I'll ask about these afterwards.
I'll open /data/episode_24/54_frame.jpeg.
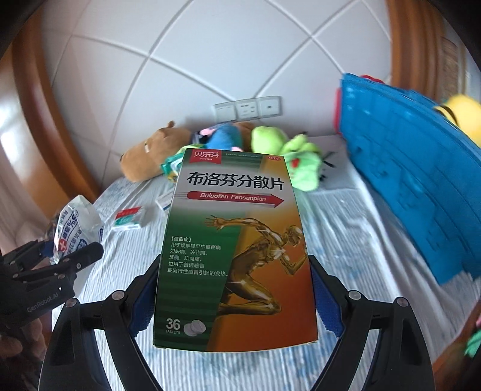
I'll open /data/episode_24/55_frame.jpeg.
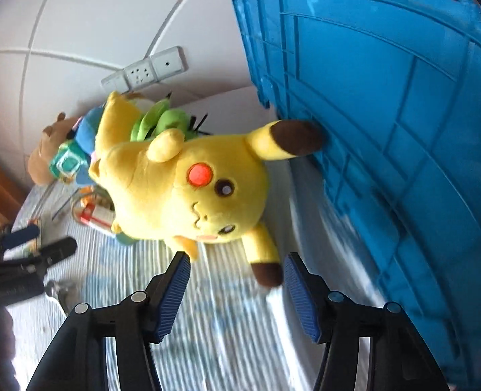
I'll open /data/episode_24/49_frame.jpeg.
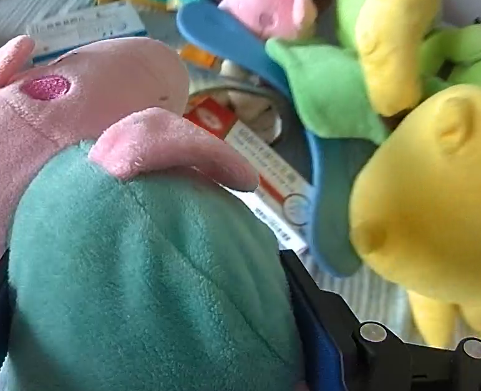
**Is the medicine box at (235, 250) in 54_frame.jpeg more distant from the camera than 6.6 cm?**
Yes.

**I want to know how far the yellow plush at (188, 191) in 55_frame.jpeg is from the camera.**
21 cm.

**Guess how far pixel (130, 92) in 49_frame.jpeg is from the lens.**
14 cm.

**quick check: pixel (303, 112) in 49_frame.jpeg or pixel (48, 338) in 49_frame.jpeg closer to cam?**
Pixel (48, 338) in 49_frame.jpeg.

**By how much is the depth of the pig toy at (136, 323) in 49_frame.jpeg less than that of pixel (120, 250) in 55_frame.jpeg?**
24 cm.

